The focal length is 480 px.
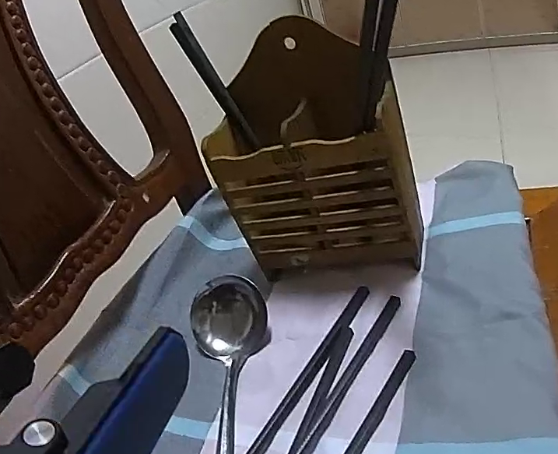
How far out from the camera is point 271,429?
28.9cm

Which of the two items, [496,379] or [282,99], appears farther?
[282,99]

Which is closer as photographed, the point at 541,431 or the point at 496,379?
the point at 541,431

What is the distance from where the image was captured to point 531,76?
5.276 ft

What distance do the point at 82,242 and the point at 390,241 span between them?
0.26 m

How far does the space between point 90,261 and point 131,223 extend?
0.194 ft

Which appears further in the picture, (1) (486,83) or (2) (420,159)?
(1) (486,83)

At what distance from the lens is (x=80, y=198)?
40.3 cm

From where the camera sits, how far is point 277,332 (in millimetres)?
372

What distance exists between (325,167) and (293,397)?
0.525 ft

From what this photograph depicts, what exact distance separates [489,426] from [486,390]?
0.086 ft

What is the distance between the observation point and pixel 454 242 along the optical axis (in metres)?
0.37

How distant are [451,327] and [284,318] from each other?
0.14 m

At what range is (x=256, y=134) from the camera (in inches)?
15.67

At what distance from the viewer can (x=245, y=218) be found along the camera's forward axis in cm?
39.2

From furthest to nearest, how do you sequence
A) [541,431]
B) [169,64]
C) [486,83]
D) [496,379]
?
1. [486,83]
2. [169,64]
3. [496,379]
4. [541,431]

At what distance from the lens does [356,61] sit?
1.107 ft

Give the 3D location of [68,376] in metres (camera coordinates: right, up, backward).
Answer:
(-0.182, -0.124, -0.363)

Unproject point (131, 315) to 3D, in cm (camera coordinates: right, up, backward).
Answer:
(-14.3, -8.4, -43.9)

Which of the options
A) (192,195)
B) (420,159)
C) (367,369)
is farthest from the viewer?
(420,159)

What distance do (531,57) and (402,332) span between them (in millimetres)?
1933

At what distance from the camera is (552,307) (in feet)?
0.94

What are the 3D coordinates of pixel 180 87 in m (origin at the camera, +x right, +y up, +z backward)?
(-0.272, 0.358, -1.217)
